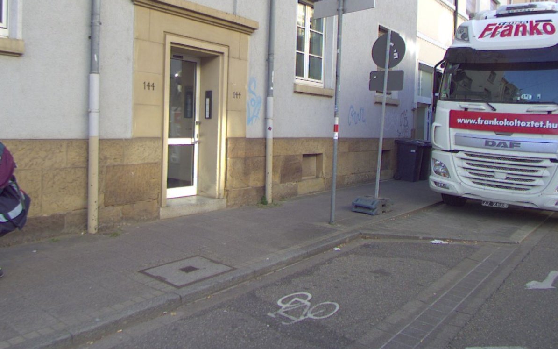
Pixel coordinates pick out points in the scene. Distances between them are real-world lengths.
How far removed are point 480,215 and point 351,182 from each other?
291 cm

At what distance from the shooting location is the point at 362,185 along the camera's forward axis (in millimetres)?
11023

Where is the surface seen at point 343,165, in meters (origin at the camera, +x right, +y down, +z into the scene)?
(1.40, -0.20, 10.64)

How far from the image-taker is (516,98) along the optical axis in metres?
8.09

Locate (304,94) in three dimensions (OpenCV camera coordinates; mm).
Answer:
(475, -1503, 9145)

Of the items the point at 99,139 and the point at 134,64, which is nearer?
the point at 99,139

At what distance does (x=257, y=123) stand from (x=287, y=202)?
57.3 inches

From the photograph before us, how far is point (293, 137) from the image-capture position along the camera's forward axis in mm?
8908

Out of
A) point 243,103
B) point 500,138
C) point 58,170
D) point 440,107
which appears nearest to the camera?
point 58,170

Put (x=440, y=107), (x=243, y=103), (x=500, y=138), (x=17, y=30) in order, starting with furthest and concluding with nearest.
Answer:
(x=440, y=107), (x=500, y=138), (x=243, y=103), (x=17, y=30)

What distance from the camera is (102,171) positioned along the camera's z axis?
17.8 ft

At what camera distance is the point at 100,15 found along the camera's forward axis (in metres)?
5.11

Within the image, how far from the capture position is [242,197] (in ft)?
25.4

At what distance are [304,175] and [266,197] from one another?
163 cm

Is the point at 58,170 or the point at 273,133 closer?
the point at 58,170

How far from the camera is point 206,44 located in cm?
673

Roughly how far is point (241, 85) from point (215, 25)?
1.06 metres

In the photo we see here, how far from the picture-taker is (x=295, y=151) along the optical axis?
902cm

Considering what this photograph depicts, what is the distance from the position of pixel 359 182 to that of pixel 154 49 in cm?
663

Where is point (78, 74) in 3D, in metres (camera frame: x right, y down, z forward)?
(-2.34, -1.11, 5.08)

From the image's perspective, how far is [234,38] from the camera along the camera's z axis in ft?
23.8

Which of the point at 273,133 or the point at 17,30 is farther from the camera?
the point at 273,133

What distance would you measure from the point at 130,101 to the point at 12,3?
179 cm
